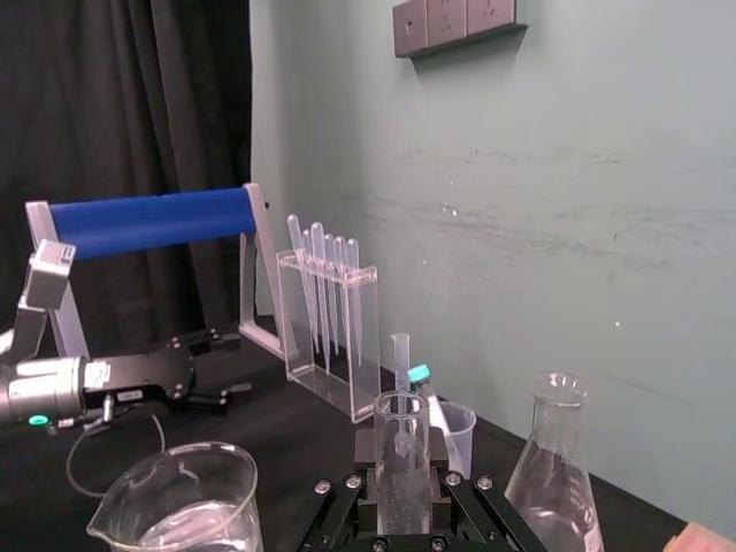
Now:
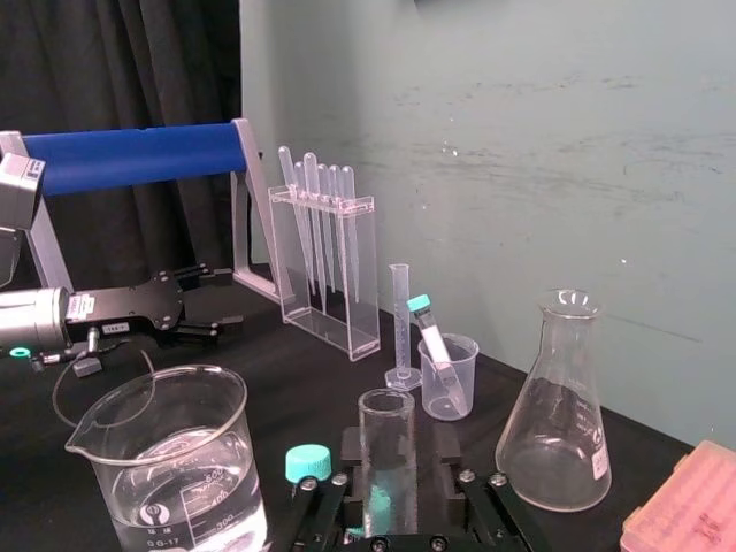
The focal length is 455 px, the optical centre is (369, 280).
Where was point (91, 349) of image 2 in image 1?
[106, 417]
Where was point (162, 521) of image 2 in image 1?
out of view
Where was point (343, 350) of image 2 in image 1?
[345, 412]
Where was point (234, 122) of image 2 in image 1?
[245, 187]
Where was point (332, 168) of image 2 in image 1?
[338, 239]
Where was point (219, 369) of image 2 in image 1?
[232, 448]
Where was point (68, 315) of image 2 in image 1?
[86, 384]
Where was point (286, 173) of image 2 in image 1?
[294, 239]
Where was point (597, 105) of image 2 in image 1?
[588, 176]
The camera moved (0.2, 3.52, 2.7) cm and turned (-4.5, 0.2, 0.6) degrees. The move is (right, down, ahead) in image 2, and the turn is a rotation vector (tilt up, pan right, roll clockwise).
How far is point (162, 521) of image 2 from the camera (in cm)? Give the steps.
Match in image 1: out of view, so can't triangulate
Depth by eye ≈ 24.4 cm
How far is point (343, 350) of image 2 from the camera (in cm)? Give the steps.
Match in image 1: (345, 412)
Lens distortion: small
With the camera's turn undone = (345, 412) rotated by (4.5, -0.2, -0.6) degrees = (345, 374)
Disparity in y = 374 - 350 = 24 px
Pixels from centre = 374 - 280 = 94 px
Depth = (focal length * move down - pixels from centre * move ahead) / disparity = (455 * 3.52 - 94 * 2.7) / 24 = (1601.6 - 253.8) / 24 = 1347.8 / 24 = 56.2 cm
